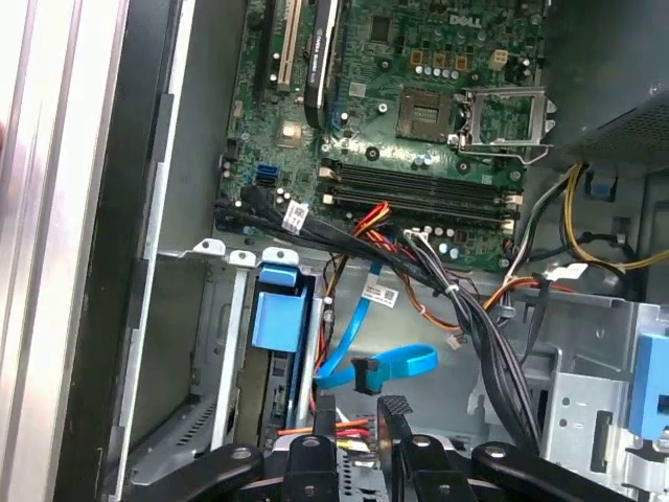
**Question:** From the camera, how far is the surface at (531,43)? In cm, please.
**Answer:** 34.0 centimeters.

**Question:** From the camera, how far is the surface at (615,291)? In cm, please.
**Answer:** 34.1 centimeters.

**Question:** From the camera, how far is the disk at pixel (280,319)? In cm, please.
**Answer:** 19.8 centimeters.

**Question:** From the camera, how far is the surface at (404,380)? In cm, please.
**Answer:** 35.2 centimeters.

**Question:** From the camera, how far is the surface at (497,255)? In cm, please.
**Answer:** 33.8 centimeters.

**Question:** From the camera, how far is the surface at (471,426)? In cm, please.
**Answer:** 34.9 centimeters.

